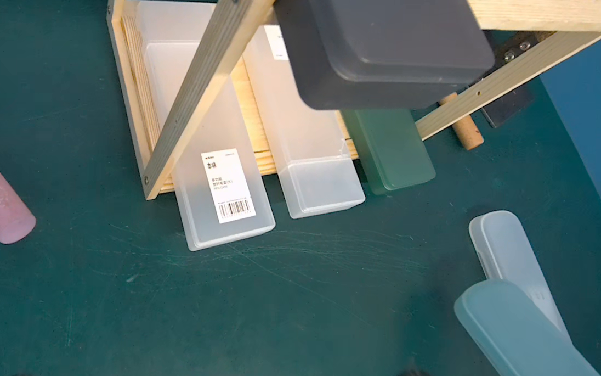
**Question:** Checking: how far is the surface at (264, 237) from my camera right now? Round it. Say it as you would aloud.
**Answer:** Thirty-four centimetres.

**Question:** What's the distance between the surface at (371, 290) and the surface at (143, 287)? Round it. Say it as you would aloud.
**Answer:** Twenty-two centimetres.

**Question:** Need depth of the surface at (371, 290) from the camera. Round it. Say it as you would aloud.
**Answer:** Thirty-nine centimetres.

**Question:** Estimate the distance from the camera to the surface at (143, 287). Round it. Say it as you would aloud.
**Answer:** Twenty-seven centimetres.

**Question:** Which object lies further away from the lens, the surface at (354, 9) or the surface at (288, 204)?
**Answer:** The surface at (288, 204).

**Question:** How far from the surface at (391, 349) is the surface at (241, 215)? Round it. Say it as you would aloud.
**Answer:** Twenty centimetres.

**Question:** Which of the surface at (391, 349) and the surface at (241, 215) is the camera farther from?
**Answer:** The surface at (391, 349).

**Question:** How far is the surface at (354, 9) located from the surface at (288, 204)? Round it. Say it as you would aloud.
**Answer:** Twenty-two centimetres.

